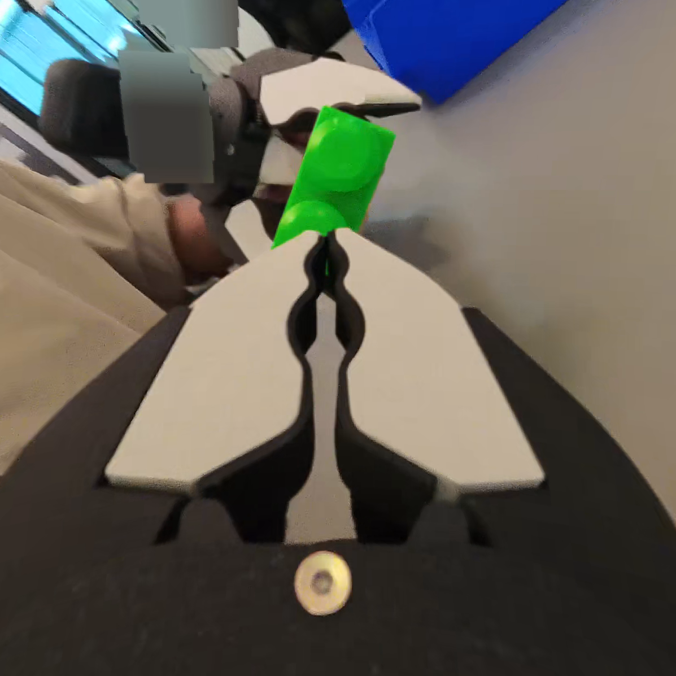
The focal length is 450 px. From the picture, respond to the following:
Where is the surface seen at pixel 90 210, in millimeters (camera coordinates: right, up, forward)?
(-245, 129, 429)

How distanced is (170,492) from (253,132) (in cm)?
21.5

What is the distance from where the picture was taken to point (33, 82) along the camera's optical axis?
4086mm

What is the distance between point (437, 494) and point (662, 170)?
22.9cm

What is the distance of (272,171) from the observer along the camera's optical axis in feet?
0.818

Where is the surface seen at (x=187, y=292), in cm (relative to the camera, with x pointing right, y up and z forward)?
(-17.2, 5.6, 50.8)

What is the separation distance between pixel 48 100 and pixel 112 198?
26.5cm

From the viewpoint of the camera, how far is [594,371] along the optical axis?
19.6 centimetres

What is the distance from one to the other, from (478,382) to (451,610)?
0.123ft

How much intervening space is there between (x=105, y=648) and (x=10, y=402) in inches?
11.61

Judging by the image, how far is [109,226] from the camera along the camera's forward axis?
436 mm

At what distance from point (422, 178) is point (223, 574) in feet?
1.093

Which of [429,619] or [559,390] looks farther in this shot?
[559,390]

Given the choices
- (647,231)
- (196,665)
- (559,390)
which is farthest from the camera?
(647,231)

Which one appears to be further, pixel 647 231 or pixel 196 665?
pixel 647 231

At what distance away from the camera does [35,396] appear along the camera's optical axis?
0.294 meters

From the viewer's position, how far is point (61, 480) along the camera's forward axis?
2.60 inches

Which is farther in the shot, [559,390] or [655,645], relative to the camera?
[559,390]

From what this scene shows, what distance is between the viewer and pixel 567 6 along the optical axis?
1.058 feet

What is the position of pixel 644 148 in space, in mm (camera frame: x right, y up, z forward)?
(157, 99, 225)

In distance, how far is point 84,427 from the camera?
7.2 centimetres

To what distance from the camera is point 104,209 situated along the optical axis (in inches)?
17.12

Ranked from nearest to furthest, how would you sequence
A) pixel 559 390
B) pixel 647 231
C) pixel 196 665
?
pixel 196 665
pixel 559 390
pixel 647 231
